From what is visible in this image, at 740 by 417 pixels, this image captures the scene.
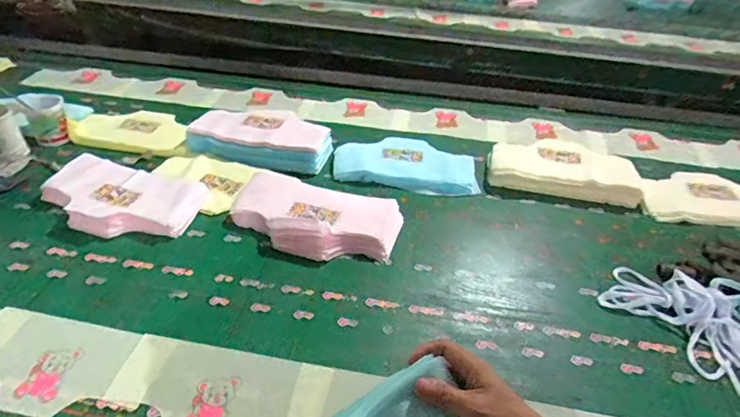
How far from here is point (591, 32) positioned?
1766mm

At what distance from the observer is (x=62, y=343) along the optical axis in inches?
28.97

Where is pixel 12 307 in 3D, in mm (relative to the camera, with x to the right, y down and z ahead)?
(-594, 164, 778)

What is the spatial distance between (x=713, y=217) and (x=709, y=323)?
0.328 metres

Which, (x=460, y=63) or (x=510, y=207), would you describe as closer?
(x=510, y=207)

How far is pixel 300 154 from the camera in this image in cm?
106.7

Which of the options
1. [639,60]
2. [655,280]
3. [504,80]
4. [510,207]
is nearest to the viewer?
[655,280]

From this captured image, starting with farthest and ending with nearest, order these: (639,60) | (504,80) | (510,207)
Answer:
(504,80) > (639,60) > (510,207)

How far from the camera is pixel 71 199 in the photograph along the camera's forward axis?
0.939 meters

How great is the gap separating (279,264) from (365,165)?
362 millimetres

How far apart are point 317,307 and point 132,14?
69.32 inches

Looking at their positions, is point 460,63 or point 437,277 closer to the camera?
point 437,277

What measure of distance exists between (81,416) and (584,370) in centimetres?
73.7

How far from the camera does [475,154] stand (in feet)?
3.734

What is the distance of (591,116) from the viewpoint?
53.49 inches

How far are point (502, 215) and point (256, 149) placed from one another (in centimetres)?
56.5

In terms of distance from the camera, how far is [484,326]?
0.781 metres

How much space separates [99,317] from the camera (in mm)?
782

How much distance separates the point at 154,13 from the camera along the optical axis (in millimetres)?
1953

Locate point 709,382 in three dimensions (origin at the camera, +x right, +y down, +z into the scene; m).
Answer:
(0.516, 0.265, 0.713)

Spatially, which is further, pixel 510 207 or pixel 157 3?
pixel 157 3

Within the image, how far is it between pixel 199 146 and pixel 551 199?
811 mm

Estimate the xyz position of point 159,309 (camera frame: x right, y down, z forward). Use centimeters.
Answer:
(-35.7, 17.1, 79.4)
